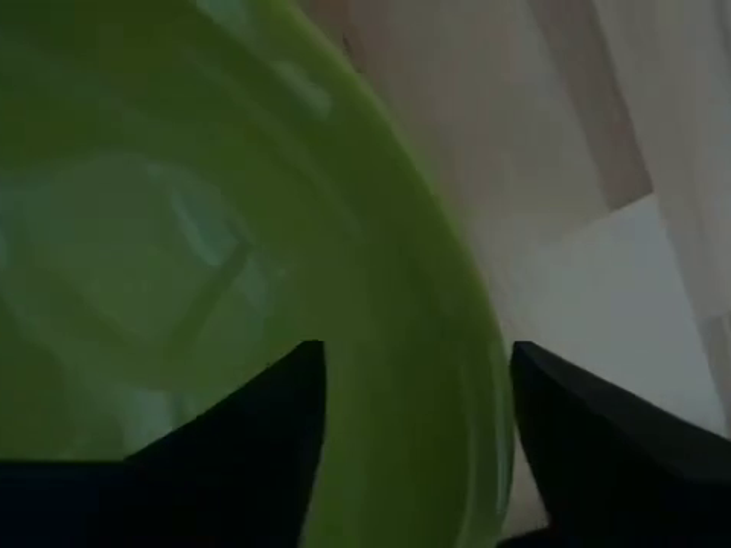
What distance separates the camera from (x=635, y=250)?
5.67 inches

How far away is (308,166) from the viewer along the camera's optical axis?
5.20 inches

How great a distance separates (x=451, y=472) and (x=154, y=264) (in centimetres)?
10.5

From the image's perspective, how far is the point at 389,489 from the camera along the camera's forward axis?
6.11 inches

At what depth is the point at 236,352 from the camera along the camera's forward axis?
153 millimetres

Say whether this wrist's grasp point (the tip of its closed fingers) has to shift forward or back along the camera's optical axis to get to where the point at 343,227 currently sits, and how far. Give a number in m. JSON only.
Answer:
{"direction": "forward", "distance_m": 0.029}

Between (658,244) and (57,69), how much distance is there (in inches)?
6.68

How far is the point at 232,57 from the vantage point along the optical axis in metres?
0.121

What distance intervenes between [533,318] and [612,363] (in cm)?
3.2

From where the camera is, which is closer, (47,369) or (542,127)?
(542,127)

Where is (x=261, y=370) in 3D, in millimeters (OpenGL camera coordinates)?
(-33, -30, -154)

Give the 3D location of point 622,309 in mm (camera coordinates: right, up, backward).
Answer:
(80, -11, -152)

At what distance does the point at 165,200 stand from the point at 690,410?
0.183 m

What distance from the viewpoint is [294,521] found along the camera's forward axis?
8.1 centimetres

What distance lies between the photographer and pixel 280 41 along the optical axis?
118mm

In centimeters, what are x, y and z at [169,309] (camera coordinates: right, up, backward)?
(-5.9, -1.1, -14.8)

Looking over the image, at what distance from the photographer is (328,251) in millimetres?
141

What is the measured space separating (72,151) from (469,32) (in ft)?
0.356

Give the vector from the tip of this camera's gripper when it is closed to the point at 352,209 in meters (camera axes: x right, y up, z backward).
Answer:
(-0.015, 0.037, -0.026)

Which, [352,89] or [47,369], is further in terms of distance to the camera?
[47,369]

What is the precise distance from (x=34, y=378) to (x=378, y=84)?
0.454 feet

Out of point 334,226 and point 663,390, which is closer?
point 334,226

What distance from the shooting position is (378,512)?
0.158 meters

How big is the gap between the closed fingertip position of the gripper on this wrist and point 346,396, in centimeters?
5.2

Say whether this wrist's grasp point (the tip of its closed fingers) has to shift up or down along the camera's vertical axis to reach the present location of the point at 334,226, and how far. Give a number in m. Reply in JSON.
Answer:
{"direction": "up", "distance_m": 0.032}
